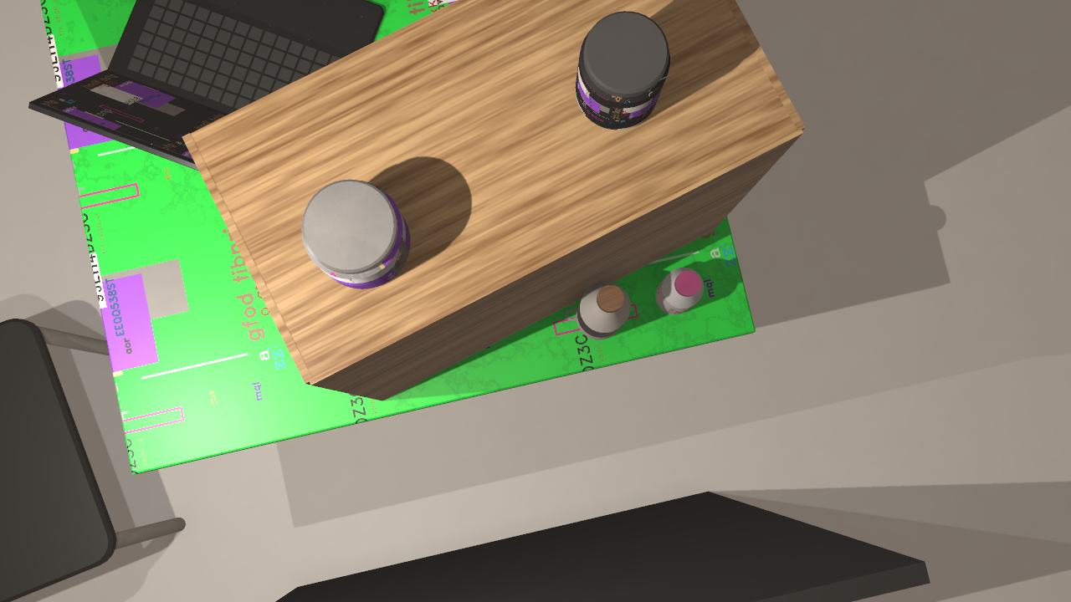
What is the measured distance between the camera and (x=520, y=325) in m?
1.566

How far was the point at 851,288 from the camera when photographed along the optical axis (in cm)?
258.3

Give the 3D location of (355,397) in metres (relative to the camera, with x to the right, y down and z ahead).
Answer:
(-0.233, 0.125, 1.626)

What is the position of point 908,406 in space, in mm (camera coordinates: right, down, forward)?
(759, 216, 2559)

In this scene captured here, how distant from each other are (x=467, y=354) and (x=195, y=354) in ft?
1.172

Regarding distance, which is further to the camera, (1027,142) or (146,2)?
(1027,142)

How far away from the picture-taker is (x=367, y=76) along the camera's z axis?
3.656ft

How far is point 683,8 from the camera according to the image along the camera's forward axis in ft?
3.683

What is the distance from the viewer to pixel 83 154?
5.436 feet

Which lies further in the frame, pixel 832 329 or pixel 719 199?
pixel 832 329

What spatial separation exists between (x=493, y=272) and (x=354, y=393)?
12.45 inches

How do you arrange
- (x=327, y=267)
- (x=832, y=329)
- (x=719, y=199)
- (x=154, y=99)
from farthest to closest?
1. (x=832, y=329)
2. (x=154, y=99)
3. (x=719, y=199)
4. (x=327, y=267)

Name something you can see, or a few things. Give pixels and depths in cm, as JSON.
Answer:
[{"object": "jar", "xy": [356, 234], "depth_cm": 100.3}]

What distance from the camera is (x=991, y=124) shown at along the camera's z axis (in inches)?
103.20

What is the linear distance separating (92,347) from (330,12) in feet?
3.424

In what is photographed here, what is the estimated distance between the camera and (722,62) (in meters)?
1.118

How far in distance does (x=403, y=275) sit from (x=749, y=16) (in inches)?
68.68

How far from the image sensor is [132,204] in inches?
64.98
